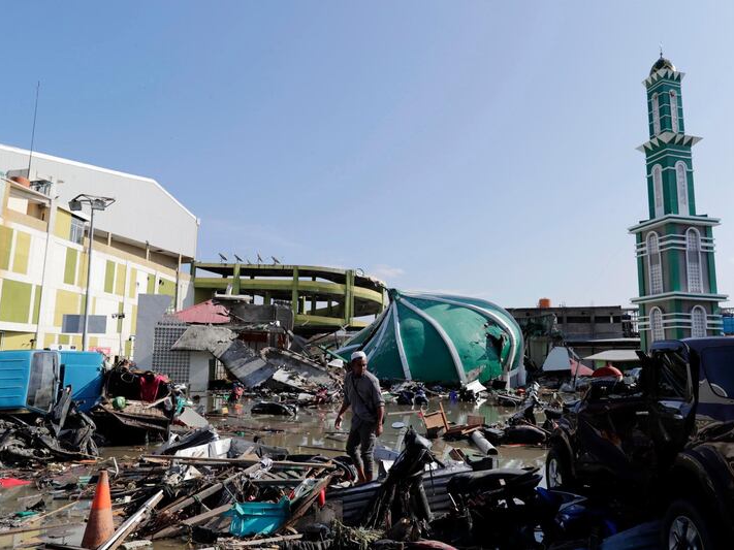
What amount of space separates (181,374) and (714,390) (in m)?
22.1

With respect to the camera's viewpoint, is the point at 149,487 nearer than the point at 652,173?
Yes

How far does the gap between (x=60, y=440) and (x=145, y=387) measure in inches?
79.0

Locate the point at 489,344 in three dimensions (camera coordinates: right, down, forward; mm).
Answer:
(7671, 4329, 31448)

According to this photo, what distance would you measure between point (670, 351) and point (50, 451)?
30.8ft

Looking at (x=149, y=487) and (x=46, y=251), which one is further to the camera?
(x=46, y=251)

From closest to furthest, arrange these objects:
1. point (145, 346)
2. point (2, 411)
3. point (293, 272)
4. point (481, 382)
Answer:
point (2, 411) < point (145, 346) < point (481, 382) < point (293, 272)

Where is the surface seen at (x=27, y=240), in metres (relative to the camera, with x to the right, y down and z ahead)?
(-19.36, -1.93, 29.24)

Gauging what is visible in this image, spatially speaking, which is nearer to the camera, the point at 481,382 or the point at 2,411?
the point at 2,411

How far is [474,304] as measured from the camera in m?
34.8

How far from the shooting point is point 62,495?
6.53 m

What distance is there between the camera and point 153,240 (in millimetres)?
53763

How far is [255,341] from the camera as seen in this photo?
27.4 m

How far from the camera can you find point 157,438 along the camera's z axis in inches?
420

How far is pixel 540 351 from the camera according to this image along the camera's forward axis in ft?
147

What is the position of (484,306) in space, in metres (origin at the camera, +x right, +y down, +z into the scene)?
(8.18, 2.24, 35.03)

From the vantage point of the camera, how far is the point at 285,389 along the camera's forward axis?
21.4 metres

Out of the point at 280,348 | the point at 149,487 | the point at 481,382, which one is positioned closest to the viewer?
the point at 149,487

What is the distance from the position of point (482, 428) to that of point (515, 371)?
73.1 ft

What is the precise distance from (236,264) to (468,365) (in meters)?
36.0

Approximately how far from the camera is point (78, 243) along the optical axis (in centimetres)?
3473

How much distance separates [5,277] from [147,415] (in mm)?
23085

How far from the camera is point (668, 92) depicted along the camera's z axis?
101ft
